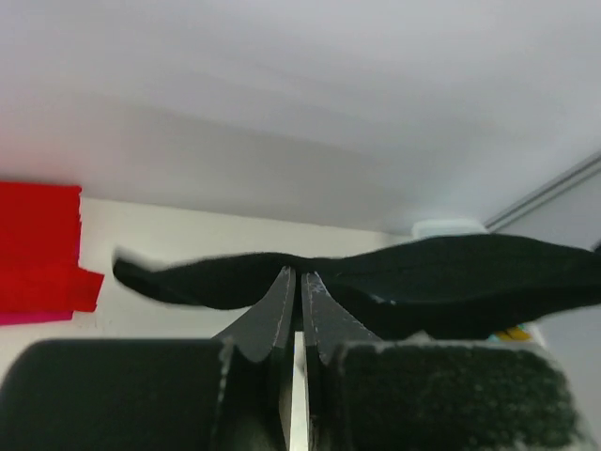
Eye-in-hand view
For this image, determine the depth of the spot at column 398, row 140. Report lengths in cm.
Roughly 61.8 cm from the viewpoint.
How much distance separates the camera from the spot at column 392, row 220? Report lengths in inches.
It's 34.1 in away.
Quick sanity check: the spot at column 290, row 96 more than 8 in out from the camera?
yes
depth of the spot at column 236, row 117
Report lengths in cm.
53.2 cm, roughly.
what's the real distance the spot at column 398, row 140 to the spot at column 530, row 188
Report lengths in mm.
Somewhere around 404 mm.
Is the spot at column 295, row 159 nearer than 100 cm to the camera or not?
yes
